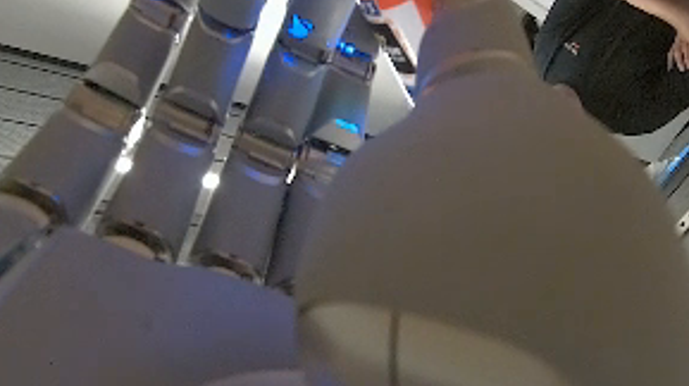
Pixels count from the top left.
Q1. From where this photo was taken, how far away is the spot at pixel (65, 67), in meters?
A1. Approximately 2.194m

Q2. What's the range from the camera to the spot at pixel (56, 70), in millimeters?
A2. Approximately 2155mm

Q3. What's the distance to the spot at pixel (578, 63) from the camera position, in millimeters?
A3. Approximately 1568mm

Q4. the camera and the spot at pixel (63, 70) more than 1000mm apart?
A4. Yes

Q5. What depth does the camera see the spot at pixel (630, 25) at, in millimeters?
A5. Approximately 1467mm

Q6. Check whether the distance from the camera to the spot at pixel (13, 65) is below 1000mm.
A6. No

